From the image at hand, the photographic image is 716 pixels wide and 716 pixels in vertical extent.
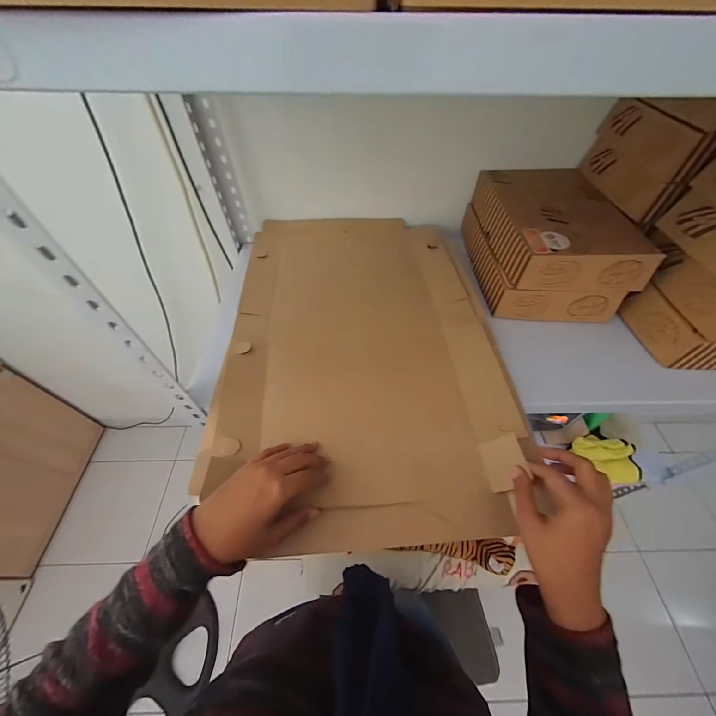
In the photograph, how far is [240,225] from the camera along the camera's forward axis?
2.006 ft

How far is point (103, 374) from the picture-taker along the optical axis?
1.348m

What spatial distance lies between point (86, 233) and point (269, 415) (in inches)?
20.50

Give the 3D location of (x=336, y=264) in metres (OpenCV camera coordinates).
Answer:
(-0.043, -0.182, 0.592)

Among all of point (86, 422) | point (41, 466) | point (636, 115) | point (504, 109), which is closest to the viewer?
point (636, 115)

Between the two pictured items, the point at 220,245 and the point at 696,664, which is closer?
the point at 220,245

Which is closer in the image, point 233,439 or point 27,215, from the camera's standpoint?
point 233,439

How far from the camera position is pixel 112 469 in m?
1.418

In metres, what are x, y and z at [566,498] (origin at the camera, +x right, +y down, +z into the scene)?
(0.184, 0.124, 0.268)

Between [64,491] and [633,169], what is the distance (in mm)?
2092

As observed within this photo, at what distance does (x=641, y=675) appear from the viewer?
3.533 feet

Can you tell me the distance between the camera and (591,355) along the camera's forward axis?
0.485 m

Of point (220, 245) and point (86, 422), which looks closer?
point (220, 245)

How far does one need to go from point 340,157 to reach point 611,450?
91.5cm

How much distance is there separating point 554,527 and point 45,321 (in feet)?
5.412

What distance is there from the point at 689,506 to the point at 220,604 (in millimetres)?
1981

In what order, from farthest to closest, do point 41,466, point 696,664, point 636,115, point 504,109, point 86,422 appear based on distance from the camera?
point 86,422 → point 41,466 → point 696,664 → point 504,109 → point 636,115

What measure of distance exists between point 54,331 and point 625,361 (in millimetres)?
1743

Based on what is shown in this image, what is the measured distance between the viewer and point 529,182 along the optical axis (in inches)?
20.44

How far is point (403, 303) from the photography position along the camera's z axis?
1.706 ft

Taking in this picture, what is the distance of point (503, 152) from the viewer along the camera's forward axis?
592mm

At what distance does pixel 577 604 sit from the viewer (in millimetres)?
243

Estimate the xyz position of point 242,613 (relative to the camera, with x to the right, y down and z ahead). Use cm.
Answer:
(-41.8, 92.3, 109.4)
